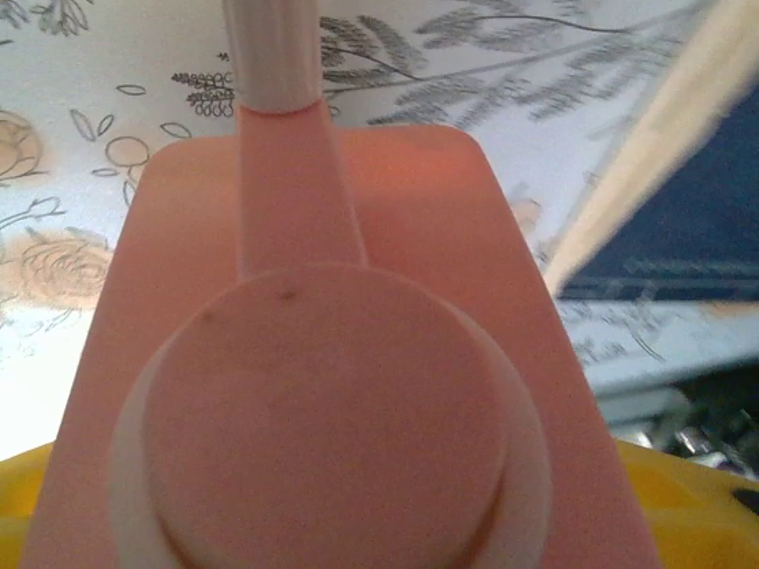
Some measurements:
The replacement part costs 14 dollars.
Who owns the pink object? I can't tell from the photo who owns the pink object.
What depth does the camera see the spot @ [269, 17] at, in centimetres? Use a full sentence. Seen from the camera, the spot @ [269, 17] lies at a depth of 7.2cm.
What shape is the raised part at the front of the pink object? The raised part is round, like a disc.
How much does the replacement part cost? The replacement part costs 14 dollars.
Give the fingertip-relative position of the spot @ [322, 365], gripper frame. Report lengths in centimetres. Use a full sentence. Measured from the fingertips in the gripper frame, the spot @ [322, 365] lies 0.2cm left, 4.3cm up and 3.4cm back.
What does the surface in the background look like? White with a floral and leaf pattern
